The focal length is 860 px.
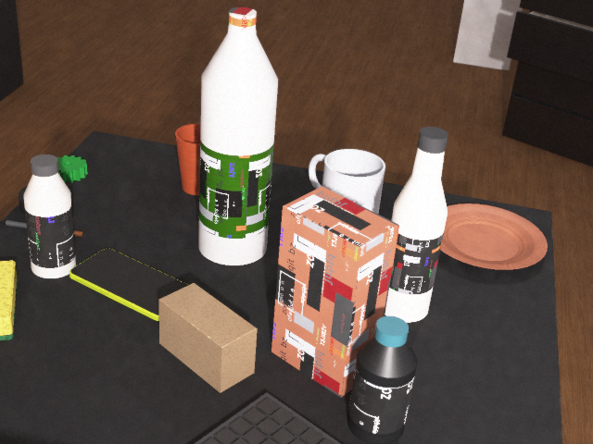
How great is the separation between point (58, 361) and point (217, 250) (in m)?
0.249

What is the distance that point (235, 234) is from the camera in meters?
1.051

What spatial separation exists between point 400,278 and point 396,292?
21mm

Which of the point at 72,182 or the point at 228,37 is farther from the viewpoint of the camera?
the point at 72,182

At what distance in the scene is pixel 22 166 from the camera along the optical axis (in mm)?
2499

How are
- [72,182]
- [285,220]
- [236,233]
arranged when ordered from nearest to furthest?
[285,220] → [236,233] → [72,182]

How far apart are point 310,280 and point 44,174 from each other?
33.4 cm

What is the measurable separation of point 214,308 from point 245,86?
24.8 cm

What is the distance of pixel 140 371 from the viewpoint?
90.0 cm

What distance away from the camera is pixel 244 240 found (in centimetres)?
105.8

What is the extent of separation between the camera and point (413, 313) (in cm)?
99.8

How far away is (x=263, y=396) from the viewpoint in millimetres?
862

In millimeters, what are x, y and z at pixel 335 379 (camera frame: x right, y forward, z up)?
(40, 883, -162)

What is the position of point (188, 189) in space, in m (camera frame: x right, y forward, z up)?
(-0.152, 1.211, 0.046)

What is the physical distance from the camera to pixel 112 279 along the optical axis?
3.339ft

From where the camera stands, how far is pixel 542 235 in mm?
1163

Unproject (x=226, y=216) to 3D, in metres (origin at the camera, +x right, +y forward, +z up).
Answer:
(-0.084, 1.038, 0.006)

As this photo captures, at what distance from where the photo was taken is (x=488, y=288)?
3.527 feet

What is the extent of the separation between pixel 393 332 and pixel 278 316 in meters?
0.164

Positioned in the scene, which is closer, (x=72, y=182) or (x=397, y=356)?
(x=397, y=356)

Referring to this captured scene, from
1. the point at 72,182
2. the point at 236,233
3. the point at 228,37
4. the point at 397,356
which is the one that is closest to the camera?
the point at 397,356

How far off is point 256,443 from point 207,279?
11.28 inches

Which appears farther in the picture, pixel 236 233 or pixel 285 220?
pixel 236 233
